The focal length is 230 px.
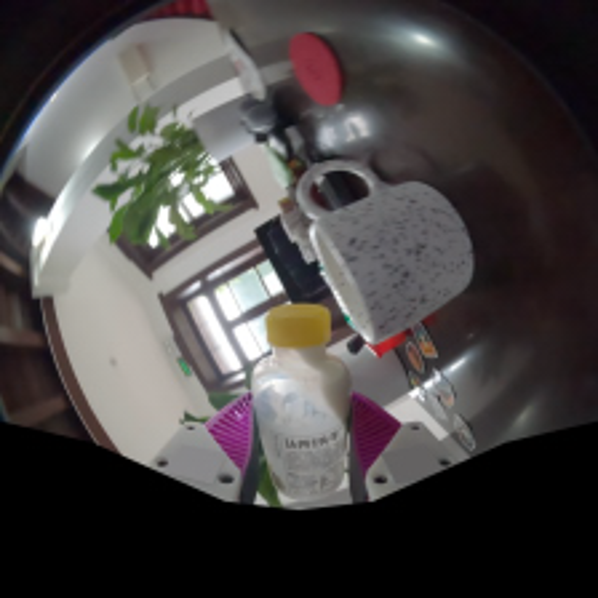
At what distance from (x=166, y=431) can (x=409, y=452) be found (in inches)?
136.48

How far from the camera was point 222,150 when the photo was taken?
477 millimetres

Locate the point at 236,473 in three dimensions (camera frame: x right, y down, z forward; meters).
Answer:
(-0.023, 0.064, 0.064)

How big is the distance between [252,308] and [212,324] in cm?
75.1

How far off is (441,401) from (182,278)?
369.3cm

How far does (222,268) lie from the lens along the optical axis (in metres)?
3.377

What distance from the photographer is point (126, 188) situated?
447 millimetres

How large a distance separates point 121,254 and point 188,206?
1.388m

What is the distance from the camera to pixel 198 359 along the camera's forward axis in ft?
11.282

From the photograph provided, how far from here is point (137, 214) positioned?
0.472 meters

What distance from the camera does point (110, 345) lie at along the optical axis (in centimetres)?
219.3

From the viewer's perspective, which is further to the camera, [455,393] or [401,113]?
[455,393]

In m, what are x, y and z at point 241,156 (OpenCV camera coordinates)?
(-0.897, -2.190, 3.042)

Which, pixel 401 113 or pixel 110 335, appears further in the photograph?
pixel 110 335

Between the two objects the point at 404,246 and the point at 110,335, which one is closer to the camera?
the point at 404,246

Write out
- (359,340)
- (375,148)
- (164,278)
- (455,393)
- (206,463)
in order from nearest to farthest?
(206,463)
(375,148)
(455,393)
(359,340)
(164,278)

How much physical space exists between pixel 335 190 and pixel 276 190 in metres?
3.282

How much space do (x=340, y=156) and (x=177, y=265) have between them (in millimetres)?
3669

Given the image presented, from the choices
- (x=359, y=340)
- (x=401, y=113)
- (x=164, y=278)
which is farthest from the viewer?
(x=164, y=278)

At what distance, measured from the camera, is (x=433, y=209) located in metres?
0.116

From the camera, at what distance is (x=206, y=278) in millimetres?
3444

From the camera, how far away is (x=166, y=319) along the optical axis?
130.24 inches

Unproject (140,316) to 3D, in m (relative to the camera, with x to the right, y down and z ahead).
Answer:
(-2.509, 0.285, 3.037)
